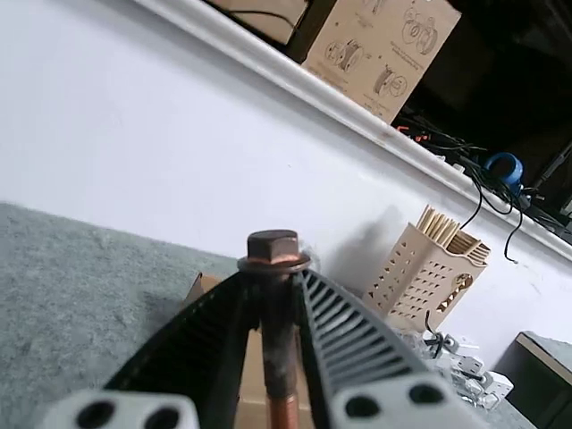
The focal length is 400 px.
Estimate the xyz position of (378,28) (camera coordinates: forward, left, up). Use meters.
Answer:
(0.522, -0.119, 0.241)

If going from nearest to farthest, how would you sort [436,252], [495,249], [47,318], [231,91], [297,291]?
[297,291], [47,318], [231,91], [436,252], [495,249]

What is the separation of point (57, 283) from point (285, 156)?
31.5 cm

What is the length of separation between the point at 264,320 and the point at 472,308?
34.30 inches

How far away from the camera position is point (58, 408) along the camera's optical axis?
0.239 ft

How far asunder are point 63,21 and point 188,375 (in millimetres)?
393

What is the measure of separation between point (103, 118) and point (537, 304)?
41.23 inches

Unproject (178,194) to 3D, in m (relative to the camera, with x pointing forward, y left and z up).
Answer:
(0.501, 0.134, 0.026)

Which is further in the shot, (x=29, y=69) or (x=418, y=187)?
(x=418, y=187)

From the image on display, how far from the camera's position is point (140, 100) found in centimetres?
42.9

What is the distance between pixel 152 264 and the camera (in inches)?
16.77

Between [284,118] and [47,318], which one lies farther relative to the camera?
[284,118]

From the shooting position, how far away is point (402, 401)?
7.6 centimetres

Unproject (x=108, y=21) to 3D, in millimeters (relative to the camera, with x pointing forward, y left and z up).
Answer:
(382, 168, 184)

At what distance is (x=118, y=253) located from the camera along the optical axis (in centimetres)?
41.1

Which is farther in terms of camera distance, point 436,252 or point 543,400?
point 543,400

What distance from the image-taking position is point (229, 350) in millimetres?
94

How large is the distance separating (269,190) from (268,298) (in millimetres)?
446

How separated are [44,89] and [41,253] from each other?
15.7 centimetres

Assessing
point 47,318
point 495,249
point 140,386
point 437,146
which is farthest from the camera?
point 495,249

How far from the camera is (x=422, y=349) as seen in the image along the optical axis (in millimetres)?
526

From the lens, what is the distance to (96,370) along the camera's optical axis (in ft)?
0.895

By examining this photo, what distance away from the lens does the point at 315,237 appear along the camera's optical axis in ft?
2.086
